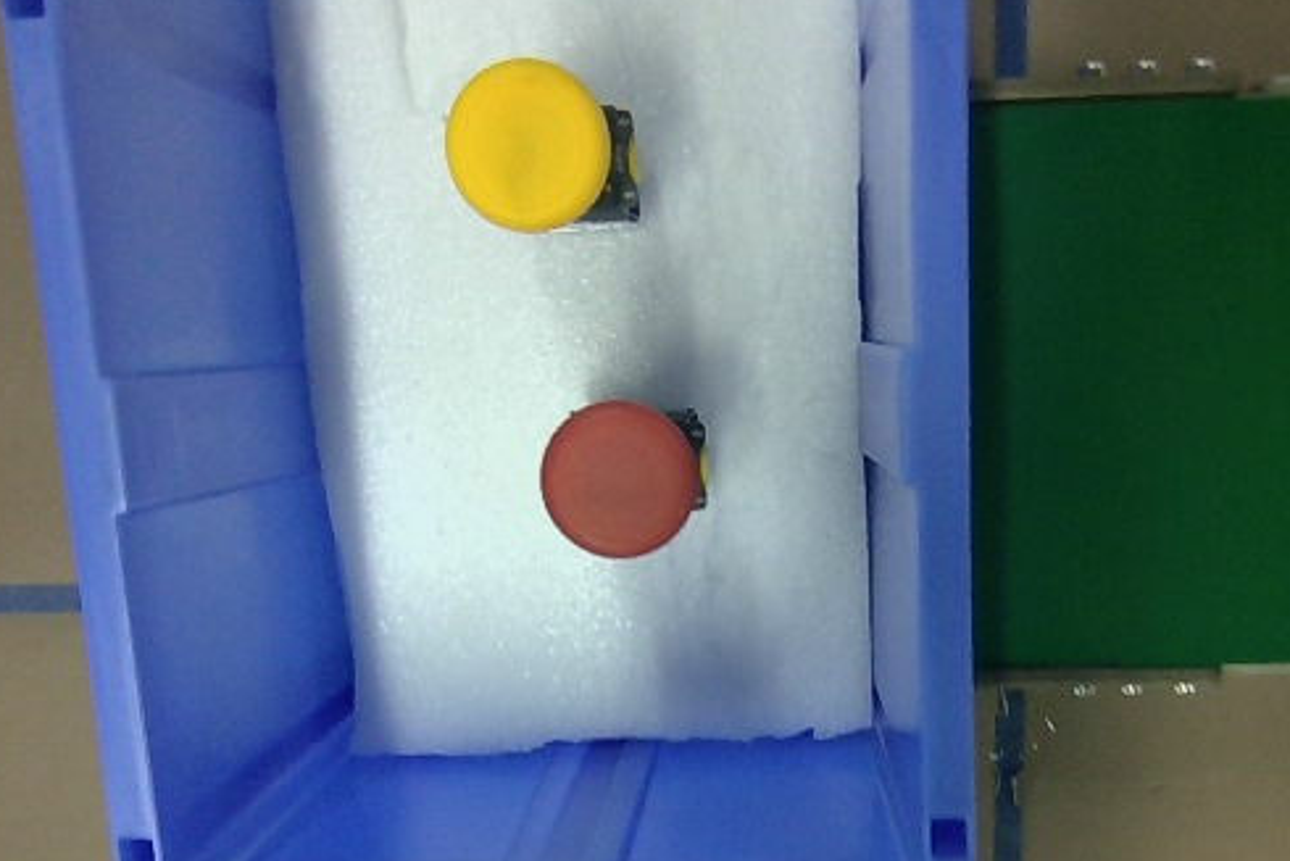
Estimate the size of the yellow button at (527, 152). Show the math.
Actual span ~ 3.8 cm
Opposite edges: (527, 59), (527, 230)
Span in the image = 230 - 59 = 171 px
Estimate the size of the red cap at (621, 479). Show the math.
Actual span ~ 3.8 cm
Opposite edges: (621, 401), (621, 556)
Span in the image = 556 - 401 = 155 px
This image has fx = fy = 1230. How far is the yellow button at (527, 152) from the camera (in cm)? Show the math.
Distance from the camera = focal length * actual span / span in the image = 1230 * 3.8 / 171 = 27.3 cm
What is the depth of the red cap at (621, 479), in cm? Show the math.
Distance from the camera = focal length * actual span / span in the image = 1230 * 3.8 / 155 = 30.2 cm
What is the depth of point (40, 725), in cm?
43.7
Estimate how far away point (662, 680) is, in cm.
39.3
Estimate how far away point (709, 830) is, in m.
0.343
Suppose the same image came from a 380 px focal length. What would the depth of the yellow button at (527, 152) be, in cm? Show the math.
Distance from the camera = focal length * actual span / span in the image = 380 * 3.8 / 171 = 8.4 cm
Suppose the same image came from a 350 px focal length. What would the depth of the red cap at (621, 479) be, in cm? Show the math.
Distance from the camera = focal length * actual span / span in the image = 350 * 3.8 / 155 = 8.6 cm
